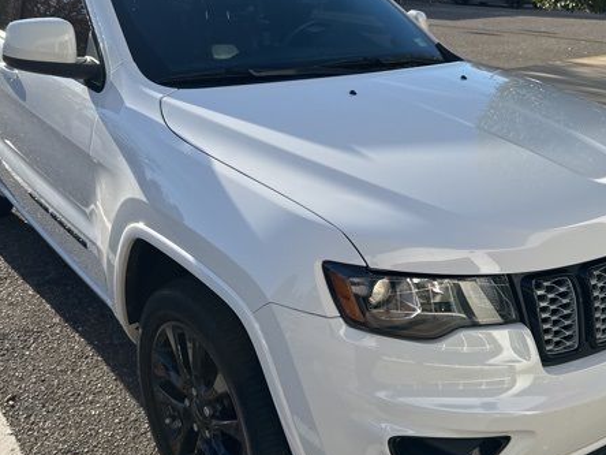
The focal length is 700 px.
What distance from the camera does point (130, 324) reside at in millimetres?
2550

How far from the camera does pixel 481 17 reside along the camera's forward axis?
23404 millimetres

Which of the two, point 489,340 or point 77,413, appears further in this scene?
point 77,413

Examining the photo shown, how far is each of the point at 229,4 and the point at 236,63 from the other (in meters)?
0.42

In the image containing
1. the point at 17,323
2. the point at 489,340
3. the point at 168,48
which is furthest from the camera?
the point at 17,323

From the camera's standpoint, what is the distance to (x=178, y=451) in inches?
95.0

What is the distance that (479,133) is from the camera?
7.36 ft

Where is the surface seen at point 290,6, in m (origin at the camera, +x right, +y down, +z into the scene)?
(-0.06, -1.00, 3.12)

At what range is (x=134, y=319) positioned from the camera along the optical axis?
2542mm

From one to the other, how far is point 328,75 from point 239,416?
1372 mm

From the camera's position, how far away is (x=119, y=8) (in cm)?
266

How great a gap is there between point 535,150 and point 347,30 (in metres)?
1.30

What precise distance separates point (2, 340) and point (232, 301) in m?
1.96

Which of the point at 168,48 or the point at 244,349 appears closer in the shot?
the point at 244,349

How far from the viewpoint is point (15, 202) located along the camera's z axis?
12.1 feet

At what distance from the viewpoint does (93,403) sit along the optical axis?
2.92 m

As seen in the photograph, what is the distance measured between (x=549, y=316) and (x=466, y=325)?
23cm

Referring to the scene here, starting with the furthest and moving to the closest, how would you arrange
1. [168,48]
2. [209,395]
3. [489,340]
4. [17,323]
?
[17,323] → [168,48] → [209,395] → [489,340]

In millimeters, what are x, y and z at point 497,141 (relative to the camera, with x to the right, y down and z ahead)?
(604, -268, 2188)

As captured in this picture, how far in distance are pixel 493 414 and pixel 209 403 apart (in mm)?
888

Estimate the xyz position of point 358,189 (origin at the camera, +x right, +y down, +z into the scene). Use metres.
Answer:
(0.14, -0.10, 1.81)

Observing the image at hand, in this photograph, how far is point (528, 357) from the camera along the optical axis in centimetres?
169

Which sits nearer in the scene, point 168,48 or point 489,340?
point 489,340
